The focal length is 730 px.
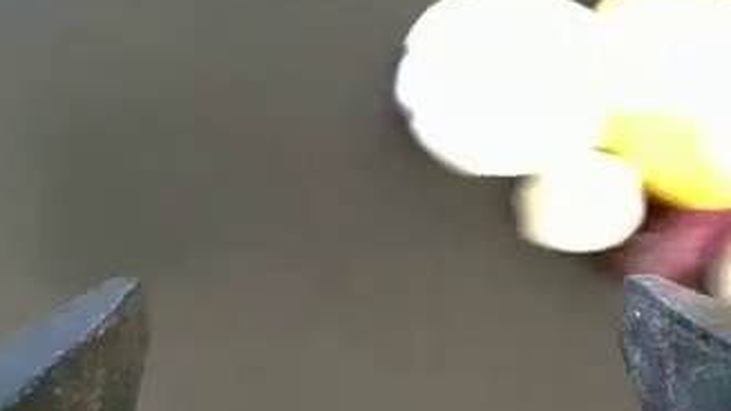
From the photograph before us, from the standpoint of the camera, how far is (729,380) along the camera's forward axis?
0.084 meters

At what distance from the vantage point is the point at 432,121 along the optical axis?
227mm

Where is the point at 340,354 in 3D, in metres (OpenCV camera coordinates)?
(-0.008, 0.049, 0.244)

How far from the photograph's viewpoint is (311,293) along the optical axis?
0.240 m

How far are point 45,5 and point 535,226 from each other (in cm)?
17.2

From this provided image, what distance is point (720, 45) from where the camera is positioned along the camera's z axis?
9.04 inches

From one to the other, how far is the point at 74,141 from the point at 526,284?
15.8cm

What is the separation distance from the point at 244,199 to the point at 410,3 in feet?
0.279

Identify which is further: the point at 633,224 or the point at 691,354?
the point at 633,224

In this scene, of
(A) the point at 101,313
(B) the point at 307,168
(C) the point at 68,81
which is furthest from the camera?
(B) the point at 307,168

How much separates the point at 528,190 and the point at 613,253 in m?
0.044

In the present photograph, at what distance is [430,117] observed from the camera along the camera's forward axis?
0.746 feet

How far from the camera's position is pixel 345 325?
24.3 centimetres

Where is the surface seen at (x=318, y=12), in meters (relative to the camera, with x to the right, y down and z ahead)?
(-0.015, -0.062, 0.235)

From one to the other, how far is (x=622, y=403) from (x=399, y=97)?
5.59 inches

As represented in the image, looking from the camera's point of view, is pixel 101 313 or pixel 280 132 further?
pixel 280 132

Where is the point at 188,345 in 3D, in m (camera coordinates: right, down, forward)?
(-0.056, 0.044, 0.230)

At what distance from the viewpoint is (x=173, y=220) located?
0.226 m

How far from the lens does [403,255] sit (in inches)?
9.75

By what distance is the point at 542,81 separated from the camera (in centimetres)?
20.8

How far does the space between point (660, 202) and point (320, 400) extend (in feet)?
0.451

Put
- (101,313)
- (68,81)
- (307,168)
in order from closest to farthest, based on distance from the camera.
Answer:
(101,313) → (68,81) → (307,168)
